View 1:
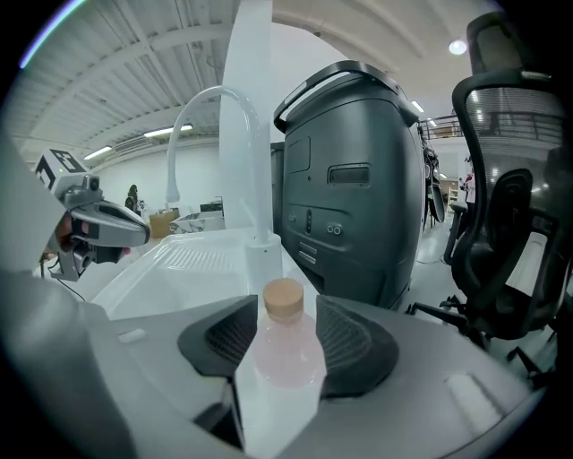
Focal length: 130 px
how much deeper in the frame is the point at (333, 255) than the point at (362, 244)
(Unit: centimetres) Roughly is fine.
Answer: 8 centimetres
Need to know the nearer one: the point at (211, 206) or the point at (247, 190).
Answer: The point at (247, 190)
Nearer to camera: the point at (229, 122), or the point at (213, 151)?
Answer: The point at (229, 122)
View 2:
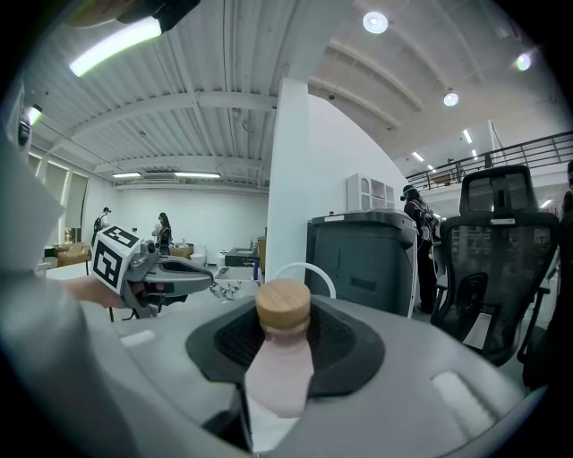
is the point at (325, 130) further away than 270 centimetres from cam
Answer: No
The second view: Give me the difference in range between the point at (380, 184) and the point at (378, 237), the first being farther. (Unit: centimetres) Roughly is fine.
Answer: 142 centimetres
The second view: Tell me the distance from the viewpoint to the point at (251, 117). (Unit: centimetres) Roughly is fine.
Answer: 152 centimetres
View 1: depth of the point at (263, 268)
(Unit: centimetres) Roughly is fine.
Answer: 18 centimetres
